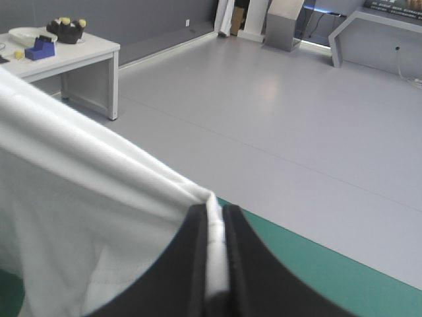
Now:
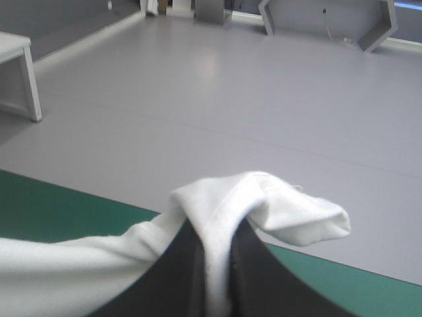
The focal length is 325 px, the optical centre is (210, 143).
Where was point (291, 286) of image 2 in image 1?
on the gripper
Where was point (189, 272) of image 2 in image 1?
on the gripper
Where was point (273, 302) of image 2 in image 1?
on the gripper
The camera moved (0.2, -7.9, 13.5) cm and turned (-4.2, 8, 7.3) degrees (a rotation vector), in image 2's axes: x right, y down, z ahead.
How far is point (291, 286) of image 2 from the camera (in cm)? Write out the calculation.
Match in image 1: it moves with the camera, so can't triangulate
Depth ≈ 7.0 cm
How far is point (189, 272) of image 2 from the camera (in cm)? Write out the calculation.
Match in image 1: it moves with the camera, so can't triangulate
Depth ≈ 7.6 cm
